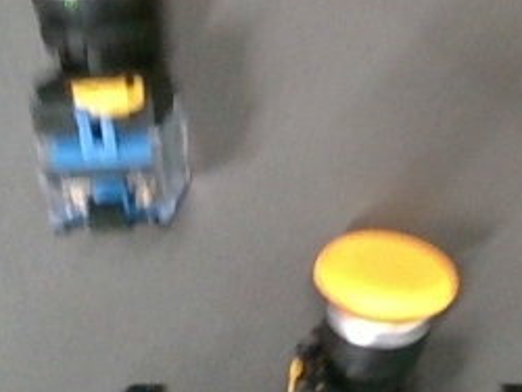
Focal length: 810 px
- How far back from the lens is the yellow button at (389, 278)?
Options: 105 millimetres | 53 millimetres | 26 millimetres | 212 millimetres
- 212 millimetres
- In this image, is the yellow button at (389, 278) narrower than 20 millimetres?
Options: Yes | No
- No
